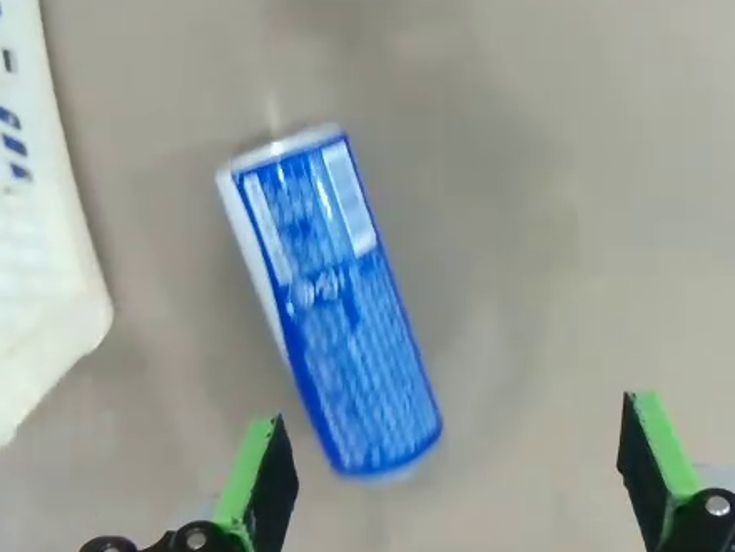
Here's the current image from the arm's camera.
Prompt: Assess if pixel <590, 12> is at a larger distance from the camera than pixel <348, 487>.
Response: nope

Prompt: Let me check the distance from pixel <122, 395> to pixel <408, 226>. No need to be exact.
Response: 160 millimeters

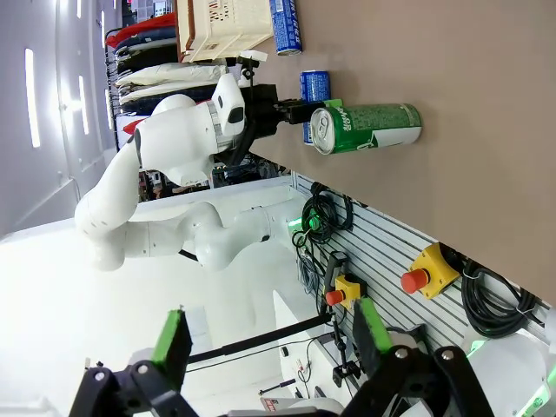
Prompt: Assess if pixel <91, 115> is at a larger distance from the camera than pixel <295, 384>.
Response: yep

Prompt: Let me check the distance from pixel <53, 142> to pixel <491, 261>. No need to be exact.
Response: 4317 millimeters

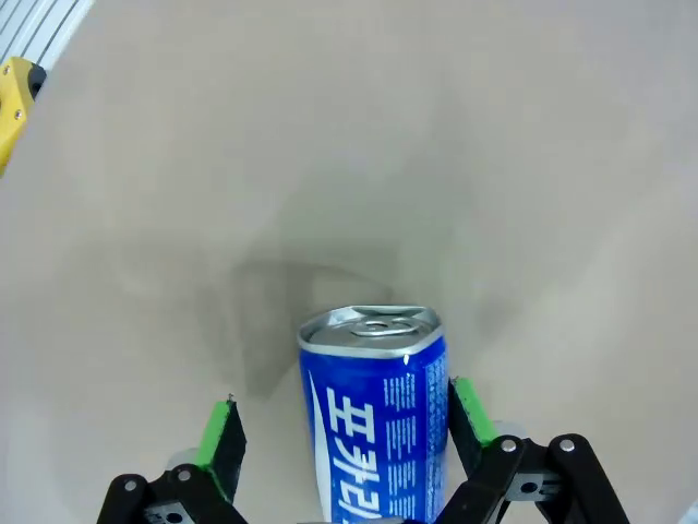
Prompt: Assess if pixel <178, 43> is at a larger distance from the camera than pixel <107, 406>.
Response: nope

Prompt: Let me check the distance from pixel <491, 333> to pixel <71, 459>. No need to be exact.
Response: 232 millimeters

